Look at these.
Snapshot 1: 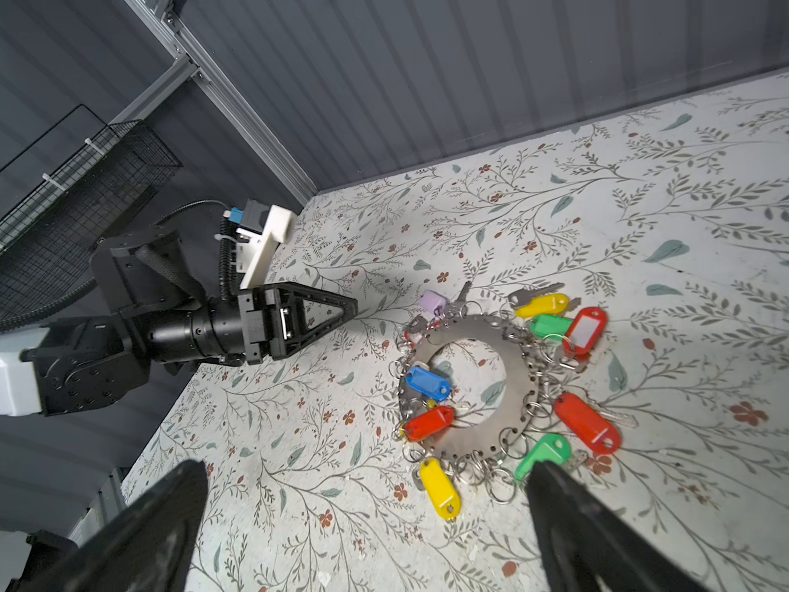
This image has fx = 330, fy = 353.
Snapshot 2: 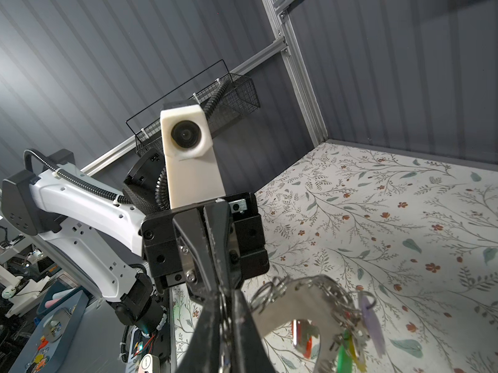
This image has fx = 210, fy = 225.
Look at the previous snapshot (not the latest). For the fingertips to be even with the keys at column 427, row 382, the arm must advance 20 cm.
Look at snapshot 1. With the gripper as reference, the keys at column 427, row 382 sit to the right.
